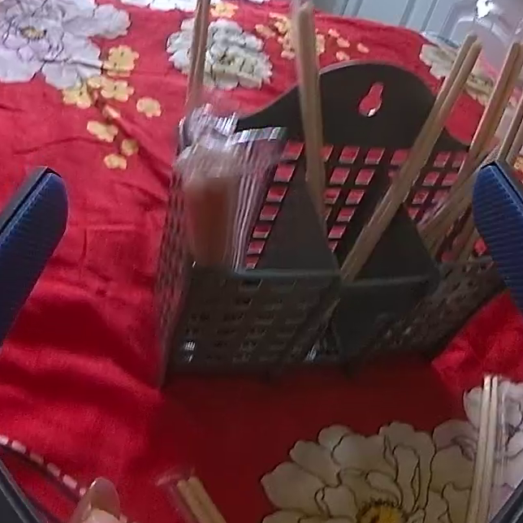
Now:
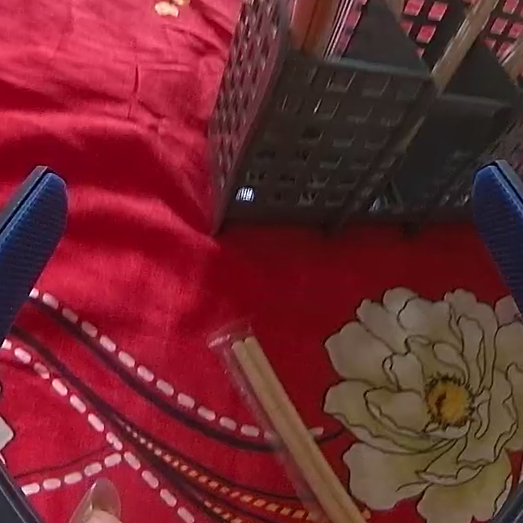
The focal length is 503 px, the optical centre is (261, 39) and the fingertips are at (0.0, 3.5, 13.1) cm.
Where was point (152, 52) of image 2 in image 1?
[100, 212]
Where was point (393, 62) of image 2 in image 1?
[300, 265]
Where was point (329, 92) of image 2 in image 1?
[241, 292]
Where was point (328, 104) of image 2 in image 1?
[243, 299]
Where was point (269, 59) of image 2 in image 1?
[180, 270]
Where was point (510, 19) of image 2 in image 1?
[442, 171]
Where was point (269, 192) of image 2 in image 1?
[204, 355]
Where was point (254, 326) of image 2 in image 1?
[196, 467]
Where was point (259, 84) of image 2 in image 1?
[177, 284]
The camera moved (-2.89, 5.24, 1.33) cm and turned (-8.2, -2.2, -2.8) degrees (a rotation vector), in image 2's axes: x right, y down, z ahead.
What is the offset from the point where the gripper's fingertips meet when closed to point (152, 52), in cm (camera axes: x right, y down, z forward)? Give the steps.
Same point in image 1: (100, 212)
Lens distortion: too large to triangulate
Depth by eye ≈ 29.2 cm
Right of the camera ≈ -6.5 cm
Down from the camera ≈ 0.8 cm
Offset = (right, down, depth) − fingertips = (-6.5, 0.8, 29.2) − (0.0, 3.5, 13.1) = (-6.5, -2.7, 16.1) cm
Between the fingers? no
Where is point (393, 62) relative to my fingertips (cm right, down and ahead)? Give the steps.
Same point in image 1: (300, 265)
Lens distortion: too large to triangulate
Depth by eye ≈ 20.4 cm
Right of the camera ≈ 5.5 cm
Down from the camera ≈ 0.9 cm
Offset = (right, down, depth) − fingertips = (5.5, 0.9, 20.4) − (0.0, 3.5, 13.1) = (5.5, -2.6, 7.3) cm
Between the fingers? no
